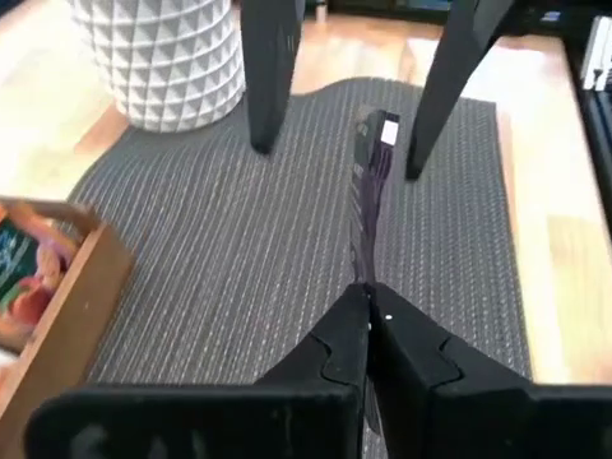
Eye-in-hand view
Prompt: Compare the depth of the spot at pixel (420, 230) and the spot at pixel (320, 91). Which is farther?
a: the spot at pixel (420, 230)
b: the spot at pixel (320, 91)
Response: b

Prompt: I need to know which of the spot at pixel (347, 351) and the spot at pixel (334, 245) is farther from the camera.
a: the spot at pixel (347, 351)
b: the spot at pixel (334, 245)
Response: b

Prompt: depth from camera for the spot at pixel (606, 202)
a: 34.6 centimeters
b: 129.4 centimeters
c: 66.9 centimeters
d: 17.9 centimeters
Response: a

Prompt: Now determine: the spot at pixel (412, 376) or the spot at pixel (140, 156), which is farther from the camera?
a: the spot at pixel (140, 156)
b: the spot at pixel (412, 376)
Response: a

